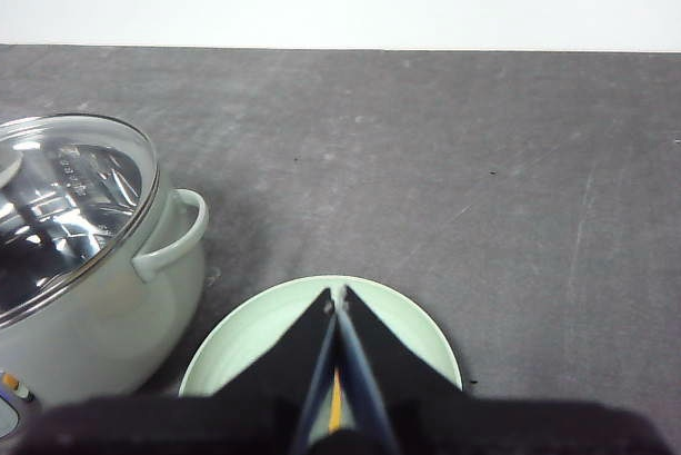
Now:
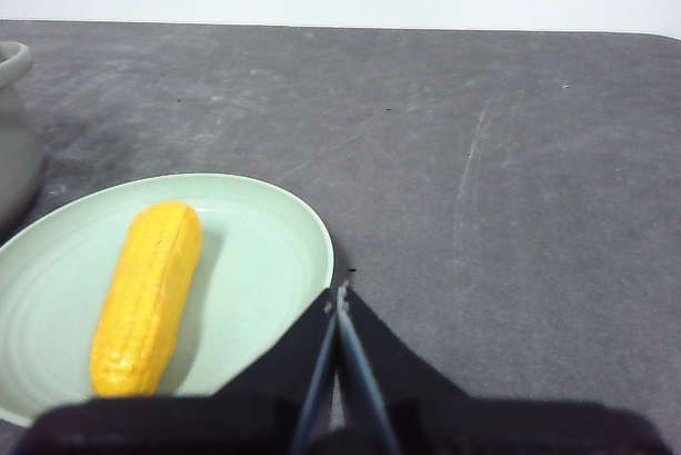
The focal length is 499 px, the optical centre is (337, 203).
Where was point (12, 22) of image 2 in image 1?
[128, 50]
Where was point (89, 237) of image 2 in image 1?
[253, 336]
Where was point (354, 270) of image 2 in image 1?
[476, 382]
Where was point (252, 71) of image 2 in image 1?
[357, 119]
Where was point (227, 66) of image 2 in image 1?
[332, 111]
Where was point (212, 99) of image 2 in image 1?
[326, 158]
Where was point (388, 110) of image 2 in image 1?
[493, 175]
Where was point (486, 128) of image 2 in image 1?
[592, 202]
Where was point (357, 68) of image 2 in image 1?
[458, 113]
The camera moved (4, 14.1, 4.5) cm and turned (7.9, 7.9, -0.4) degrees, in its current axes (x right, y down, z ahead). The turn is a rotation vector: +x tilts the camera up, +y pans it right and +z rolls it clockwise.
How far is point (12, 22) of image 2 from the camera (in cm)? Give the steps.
Match in image 1: (128, 50)
Lens distortion: small
With the camera's turn undone = (128, 50) rotated by (-7.9, -7.9, 0.4) degrees = (51, 113)
Disparity in y = 113 - 22 = 91 px
Pixels from centre = 113 - 203 = -90 px
Depth = (focal length * move down - pixels from centre * move ahead) / disparity = (499 * 14.1 - (-90) * 4.5) / 91 = (7035.9 - (-405)) / 91 = 7440.9 / 91 = 81.8 cm
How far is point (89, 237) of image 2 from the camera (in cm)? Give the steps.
Match in image 1: (253, 336)
Lens distortion: small
With the camera's turn undone = (253, 336) rotated by (-7.9, -7.9, 0.4) degrees = (173, 418)
Disparity in y = 418 - 237 = 181 px
Pixels from centre = 418 - 203 = 215 px
Depth = (focal length * move down - pixels from centre * move ahead) / disparity = (499 * 14.1 - 215 * 4.5) / 181 = (7035.9 - 967.5) / 181 = 6068.4 / 181 = 33.5 cm
